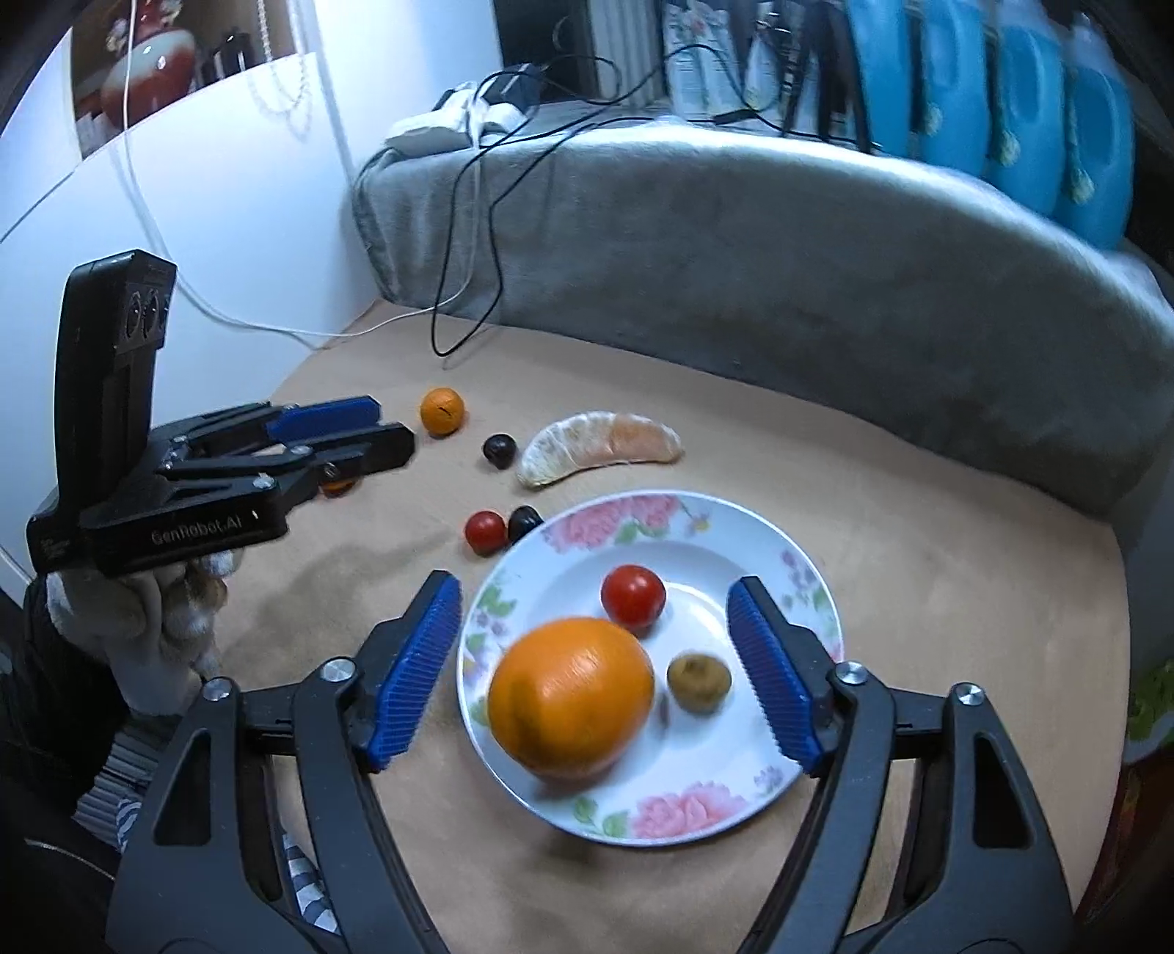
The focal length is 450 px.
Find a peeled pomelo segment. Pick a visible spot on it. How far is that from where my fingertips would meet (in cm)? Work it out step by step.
Where the fingertips would meet: at (594, 588), depth ≈ 12.9 cm
Peeled pomelo segment: at (593, 439), depth ≈ 30.5 cm
Forward = object depth - fingertip depth = 30.5 - 12.9 = 17.6 cm
Right of the fingertips ≈ 0.1 cm
Down from the fingertips ≈ -5.3 cm
Straight-line distance = √(forward² + right² + down²) = √(17.6² + 0.1² + (-5.3)²) = 18.4 cm
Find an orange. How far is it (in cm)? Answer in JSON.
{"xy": [572, 690], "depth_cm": 14.6}
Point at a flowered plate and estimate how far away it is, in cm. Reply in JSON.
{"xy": [690, 776], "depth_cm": 15.6}
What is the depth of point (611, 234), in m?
0.32
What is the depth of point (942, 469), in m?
0.26
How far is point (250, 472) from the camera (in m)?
0.12
